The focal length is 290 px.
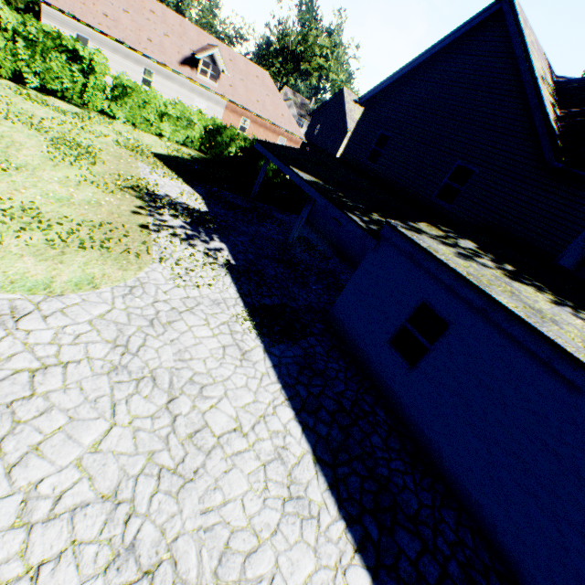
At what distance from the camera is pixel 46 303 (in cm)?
516

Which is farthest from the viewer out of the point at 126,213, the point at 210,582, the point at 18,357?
the point at 126,213

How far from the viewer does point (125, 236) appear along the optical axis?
791 cm

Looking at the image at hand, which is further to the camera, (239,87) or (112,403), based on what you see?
(239,87)

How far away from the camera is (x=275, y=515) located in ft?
13.4

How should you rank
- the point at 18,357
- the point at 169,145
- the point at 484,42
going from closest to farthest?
the point at 18,357 < the point at 484,42 < the point at 169,145

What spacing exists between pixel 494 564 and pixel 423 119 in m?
14.9

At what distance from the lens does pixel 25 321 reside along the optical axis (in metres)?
4.72

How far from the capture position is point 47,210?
24.0ft

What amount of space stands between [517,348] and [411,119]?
1227 centimetres

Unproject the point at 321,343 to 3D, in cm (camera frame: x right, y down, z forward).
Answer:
(79, 140, 805)

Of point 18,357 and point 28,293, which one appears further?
point 28,293

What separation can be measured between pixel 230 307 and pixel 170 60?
3143 cm

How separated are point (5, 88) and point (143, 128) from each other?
6.07 meters

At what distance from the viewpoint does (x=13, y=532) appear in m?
2.90

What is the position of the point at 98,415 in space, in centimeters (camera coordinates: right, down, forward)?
(-272, 172, 409)

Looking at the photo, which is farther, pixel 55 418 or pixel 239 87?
pixel 239 87

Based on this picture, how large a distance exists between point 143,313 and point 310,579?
16.8 ft

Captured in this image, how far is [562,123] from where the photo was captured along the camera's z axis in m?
10.4

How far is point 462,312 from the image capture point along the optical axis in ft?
19.9

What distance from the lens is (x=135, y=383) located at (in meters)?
4.72

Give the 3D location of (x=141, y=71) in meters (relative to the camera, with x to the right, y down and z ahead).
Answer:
(-13.88, -20.26, 26.84)

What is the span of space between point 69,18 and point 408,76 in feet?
90.0
